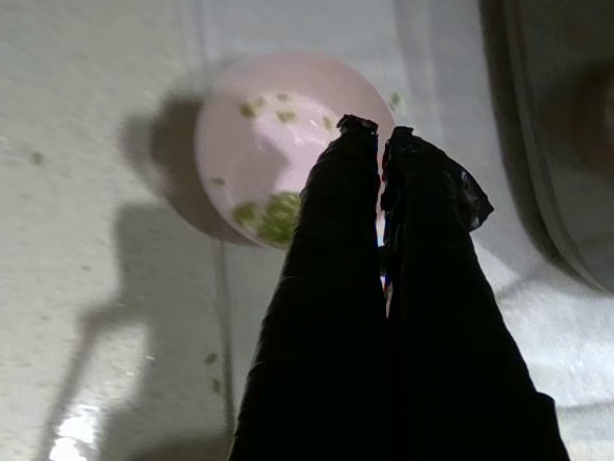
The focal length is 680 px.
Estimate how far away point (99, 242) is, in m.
0.391
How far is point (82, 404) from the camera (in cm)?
37.1
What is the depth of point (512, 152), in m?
0.492
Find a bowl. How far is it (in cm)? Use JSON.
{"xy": [282, 98], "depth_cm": 42.6}
